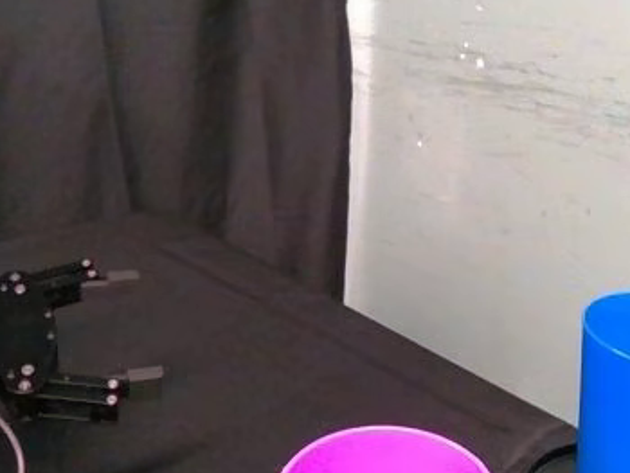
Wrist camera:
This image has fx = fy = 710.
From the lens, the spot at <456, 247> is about 0.922m away.
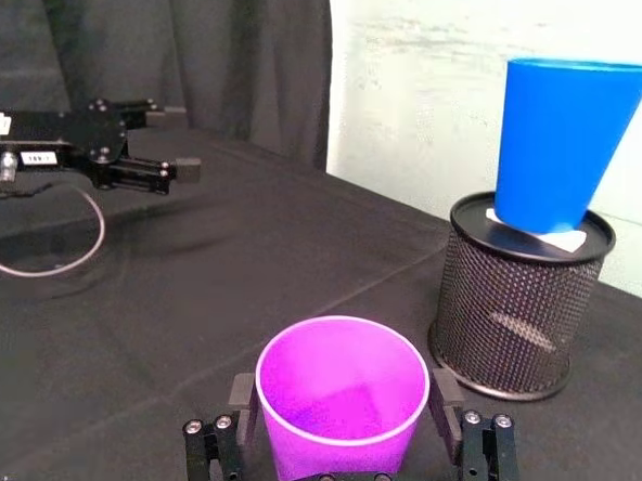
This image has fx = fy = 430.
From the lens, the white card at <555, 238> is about 0.225m away.
